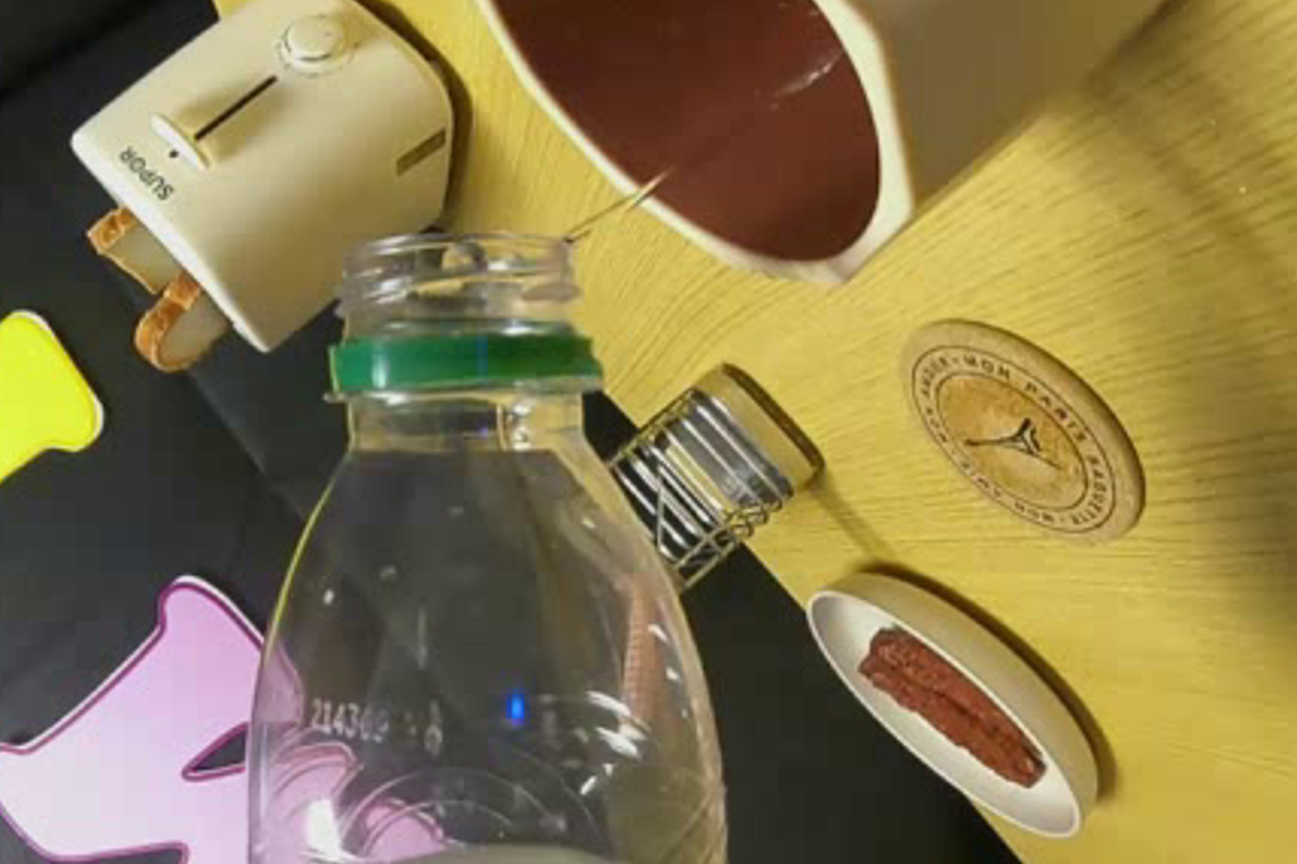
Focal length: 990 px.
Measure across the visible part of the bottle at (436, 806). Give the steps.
Actual size: about 5.5 cm
Opposite edges: (253, 812), (723, 798)
Apparent size = sqrt((723 - 253)^2 + (812 - 798)^2) = 470 px
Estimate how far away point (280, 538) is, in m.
0.74
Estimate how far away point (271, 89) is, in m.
0.39
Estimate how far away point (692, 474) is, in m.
0.46
